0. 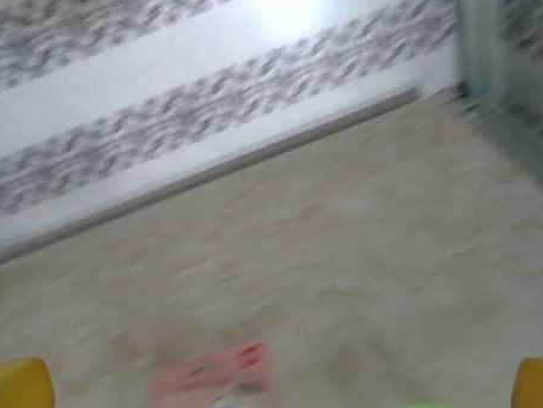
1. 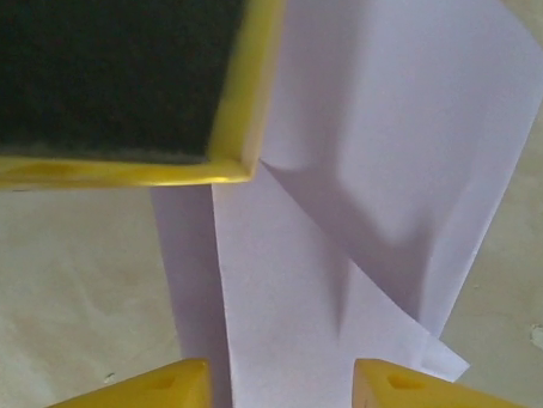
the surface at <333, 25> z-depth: 15.4 cm.
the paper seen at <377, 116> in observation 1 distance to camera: 14.8 cm.
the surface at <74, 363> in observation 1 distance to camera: 12.5 cm.
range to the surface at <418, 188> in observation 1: 14.4 cm.
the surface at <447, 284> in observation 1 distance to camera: 13.9 cm.
